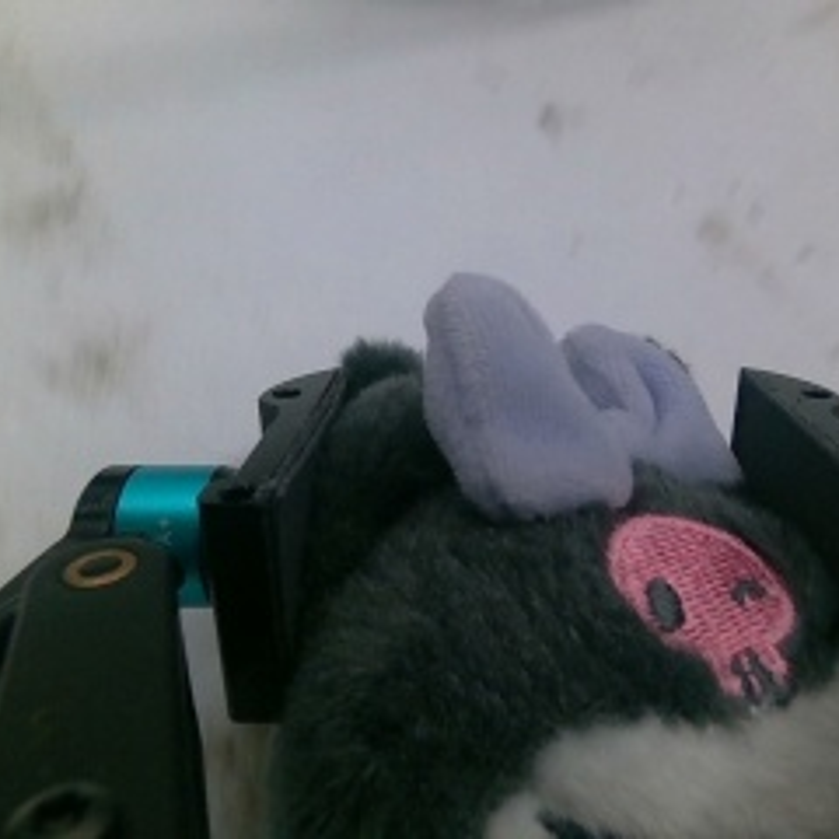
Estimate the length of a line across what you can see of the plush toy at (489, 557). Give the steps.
Physical size ≈ 5.5 cm
Endpoints: (312, 557), (816, 557)
Size in pixels = 816 − 312 = 504 px
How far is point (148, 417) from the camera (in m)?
0.132
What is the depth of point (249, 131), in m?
0.172
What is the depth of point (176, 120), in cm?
16.9
